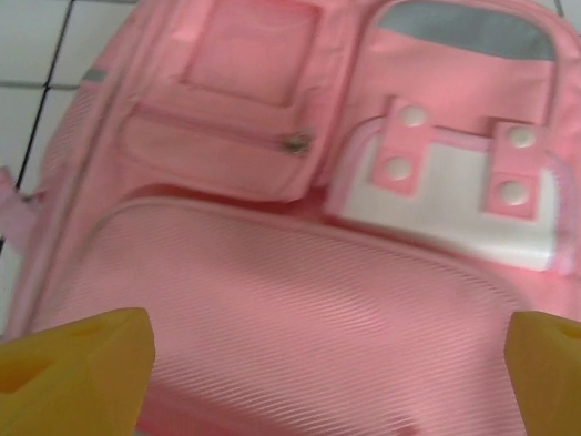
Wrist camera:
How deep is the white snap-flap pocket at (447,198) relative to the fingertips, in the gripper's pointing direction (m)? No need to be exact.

0.12 m

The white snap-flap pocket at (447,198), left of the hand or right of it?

right

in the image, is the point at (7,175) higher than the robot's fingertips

yes

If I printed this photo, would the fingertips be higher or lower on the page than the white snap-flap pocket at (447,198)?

lower

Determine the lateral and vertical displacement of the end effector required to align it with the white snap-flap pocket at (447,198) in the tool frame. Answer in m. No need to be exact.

0.06 m to the right; 0.04 m down

